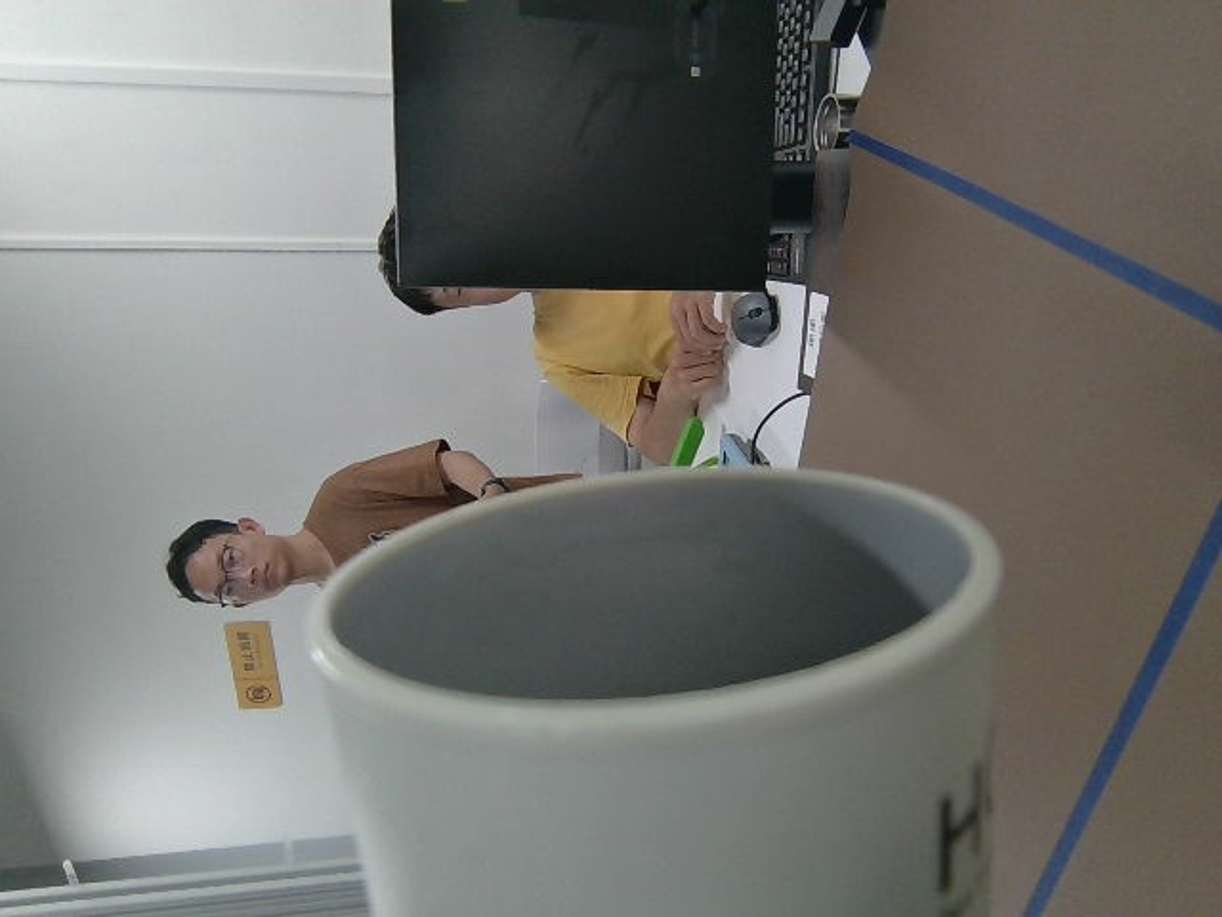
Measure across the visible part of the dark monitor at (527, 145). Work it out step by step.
Actual size ≈ 31.2 cm
Edges: (396, 145), (770, 145)
Size in pixels = 770 − 396 = 374 px
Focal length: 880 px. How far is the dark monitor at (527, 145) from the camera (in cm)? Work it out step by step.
Depth = focal length × actual size ÷ size in pixels = 880 × 31.2 ÷ 374 = 73.4 cm
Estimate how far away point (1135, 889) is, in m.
0.41
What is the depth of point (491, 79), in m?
0.70
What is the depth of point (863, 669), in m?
0.08
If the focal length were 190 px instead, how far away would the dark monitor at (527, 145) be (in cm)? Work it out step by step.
Depth = focal length × actual size ÷ size in pixels = 190 × 31.2 ÷ 374 = 15.9 cm
